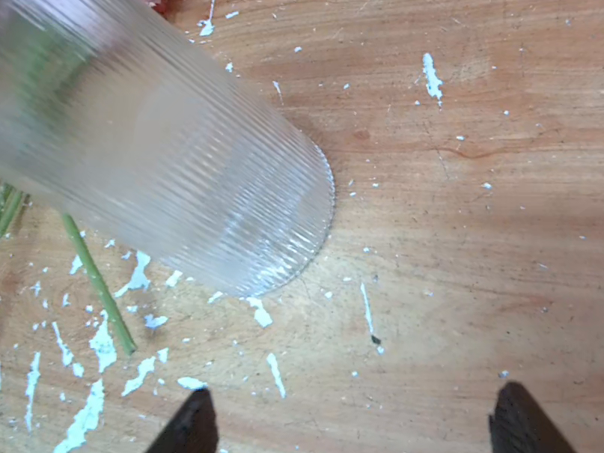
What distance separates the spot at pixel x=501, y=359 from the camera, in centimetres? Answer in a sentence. The camera's distance to the spot at pixel x=501, y=359 comes out to 20.9 cm.
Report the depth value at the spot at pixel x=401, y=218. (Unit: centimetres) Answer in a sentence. The distance from the camera to the spot at pixel x=401, y=218 is 24.4 cm.
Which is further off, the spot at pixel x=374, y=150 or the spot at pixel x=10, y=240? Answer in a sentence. Checking the spot at pixel x=374, y=150 against the spot at pixel x=10, y=240, the farther from the camera turns out to be the spot at pixel x=10, y=240.
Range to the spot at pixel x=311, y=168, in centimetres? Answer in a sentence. From where the picture was taken, the spot at pixel x=311, y=168 is about 24.9 cm away.
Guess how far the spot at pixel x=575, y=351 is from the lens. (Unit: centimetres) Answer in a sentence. The spot at pixel x=575, y=351 is at a depth of 19.6 cm.
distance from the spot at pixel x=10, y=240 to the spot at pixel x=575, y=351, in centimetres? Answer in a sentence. The actual distance between the spot at pixel x=10, y=240 and the spot at pixel x=575, y=351 is close to 34.9 cm.
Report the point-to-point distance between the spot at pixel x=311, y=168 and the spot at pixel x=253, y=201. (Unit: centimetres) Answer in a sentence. Measured point to point, the spot at pixel x=311, y=168 and the spot at pixel x=253, y=201 are 4.5 cm apart.
